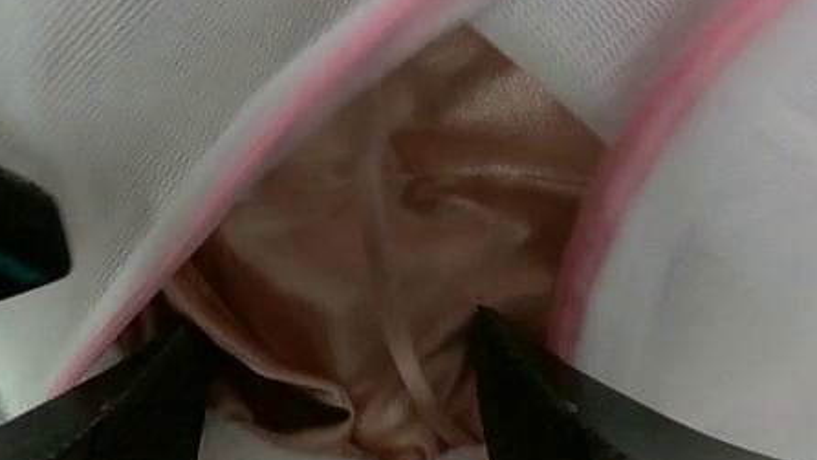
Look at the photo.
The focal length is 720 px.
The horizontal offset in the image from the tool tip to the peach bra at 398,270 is 1cm to the right.
